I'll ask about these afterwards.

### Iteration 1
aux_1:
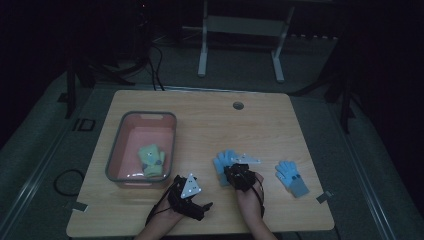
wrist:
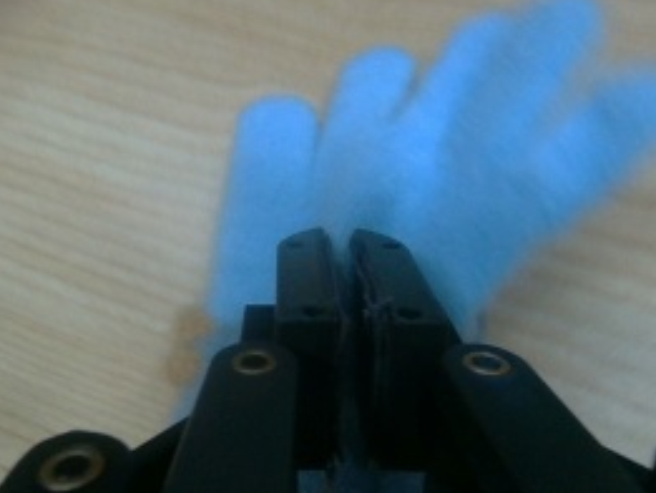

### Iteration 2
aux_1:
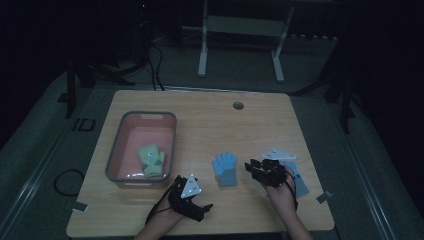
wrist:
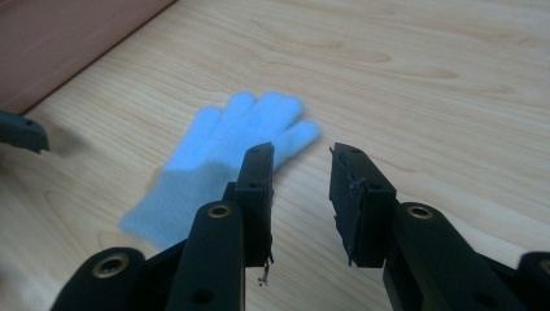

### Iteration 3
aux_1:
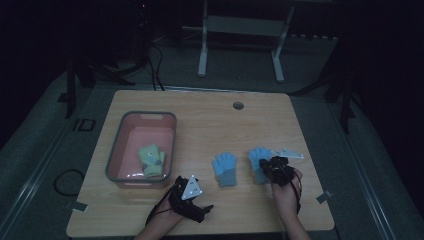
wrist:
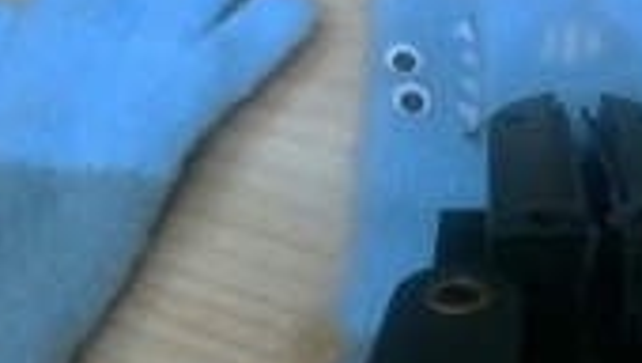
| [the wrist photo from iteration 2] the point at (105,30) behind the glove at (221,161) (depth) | 9.3 cm |
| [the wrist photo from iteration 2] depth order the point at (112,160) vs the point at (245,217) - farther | The point at (112,160) |
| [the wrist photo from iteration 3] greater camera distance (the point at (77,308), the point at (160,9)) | The point at (160,9) |
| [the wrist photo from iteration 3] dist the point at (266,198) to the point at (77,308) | 4.0 cm |
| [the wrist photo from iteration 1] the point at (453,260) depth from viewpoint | 11.3 cm |
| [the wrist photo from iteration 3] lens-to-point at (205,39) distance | 18.3 cm |
